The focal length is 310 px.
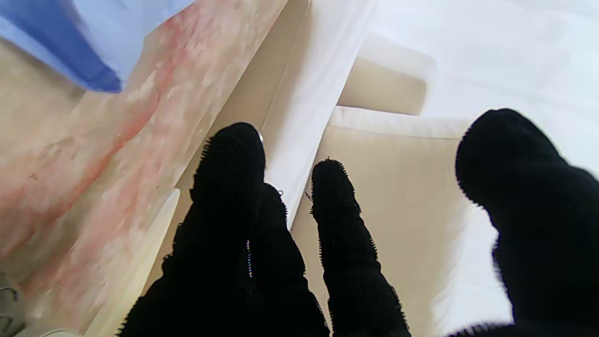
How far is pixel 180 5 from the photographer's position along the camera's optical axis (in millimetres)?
246

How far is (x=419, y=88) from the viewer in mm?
469

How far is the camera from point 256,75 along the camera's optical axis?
0.44 meters

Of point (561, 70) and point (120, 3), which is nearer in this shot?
point (120, 3)

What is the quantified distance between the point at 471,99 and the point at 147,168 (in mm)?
449

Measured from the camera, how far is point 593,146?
45.0cm

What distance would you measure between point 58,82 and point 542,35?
25.32 inches

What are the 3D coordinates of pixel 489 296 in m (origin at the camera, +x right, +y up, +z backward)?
(0.231, -0.156, -0.384)

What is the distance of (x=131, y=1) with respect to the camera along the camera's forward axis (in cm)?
19.6

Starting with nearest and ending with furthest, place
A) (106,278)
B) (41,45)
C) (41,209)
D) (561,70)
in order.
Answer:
(41,45), (41,209), (106,278), (561,70)

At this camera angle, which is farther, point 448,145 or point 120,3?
point 448,145

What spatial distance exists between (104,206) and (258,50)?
30.2cm

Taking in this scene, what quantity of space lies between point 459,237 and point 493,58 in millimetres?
290

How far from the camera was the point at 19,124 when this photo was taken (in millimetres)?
164

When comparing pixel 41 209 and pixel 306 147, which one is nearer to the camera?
pixel 41 209

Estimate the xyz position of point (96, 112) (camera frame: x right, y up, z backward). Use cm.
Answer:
(-14.8, 4.0, -22.0)

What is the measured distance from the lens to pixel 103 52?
191mm

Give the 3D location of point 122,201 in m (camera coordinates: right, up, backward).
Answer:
(-0.181, -0.034, -0.306)

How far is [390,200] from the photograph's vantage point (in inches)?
15.81

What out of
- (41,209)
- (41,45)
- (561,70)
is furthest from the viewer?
(561,70)

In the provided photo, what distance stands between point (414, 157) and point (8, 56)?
1.353 feet

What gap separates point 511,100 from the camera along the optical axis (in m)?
0.47

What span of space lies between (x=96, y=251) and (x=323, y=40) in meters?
0.41
